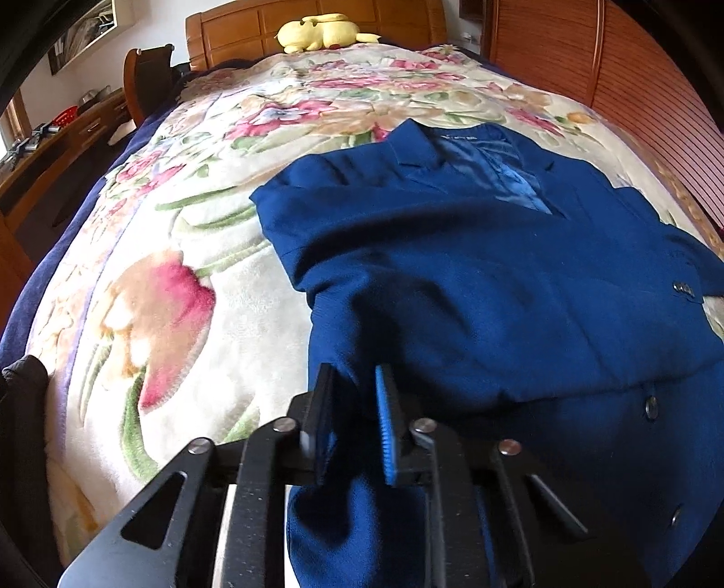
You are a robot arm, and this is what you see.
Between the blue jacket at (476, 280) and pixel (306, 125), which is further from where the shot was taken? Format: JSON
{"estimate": "pixel (306, 125)"}

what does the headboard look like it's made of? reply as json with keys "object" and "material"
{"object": "headboard", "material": "wood"}

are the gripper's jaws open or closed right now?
they're open, with a gap between the two fingers.

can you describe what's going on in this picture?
a two-fingered black gripper is reaching over a bed where a dark blue jacket is laid out, partly folded. the bed has a cream floral cover, and a yellow plush toy sits up by the wooden headboard. there's a wooden desk with some clutter off to the left.

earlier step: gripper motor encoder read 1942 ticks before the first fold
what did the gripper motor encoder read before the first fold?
it read 1942 ticks.

